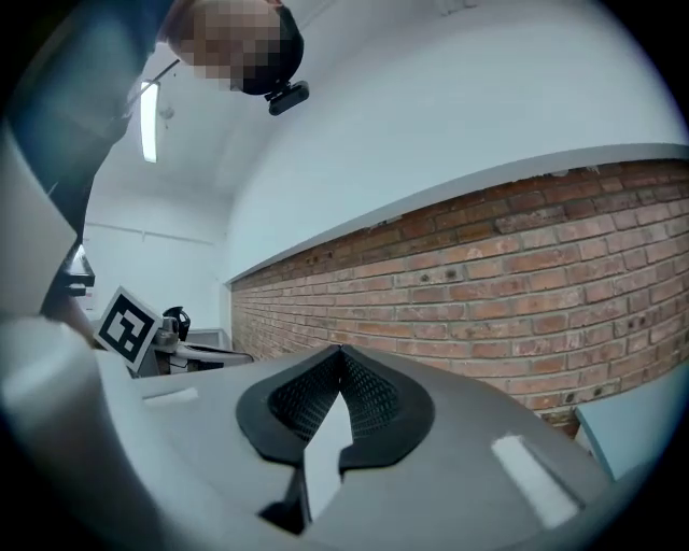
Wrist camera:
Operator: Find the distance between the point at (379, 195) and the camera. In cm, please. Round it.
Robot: Around 46 cm
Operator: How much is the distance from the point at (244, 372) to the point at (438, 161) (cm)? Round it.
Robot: Around 53 cm
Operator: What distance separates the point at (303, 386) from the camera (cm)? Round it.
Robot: Around 7 cm
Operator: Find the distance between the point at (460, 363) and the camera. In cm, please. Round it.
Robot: Around 37 cm
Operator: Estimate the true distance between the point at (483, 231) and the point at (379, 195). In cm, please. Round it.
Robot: Around 33 cm
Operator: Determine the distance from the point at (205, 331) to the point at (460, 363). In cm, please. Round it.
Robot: Around 271 cm
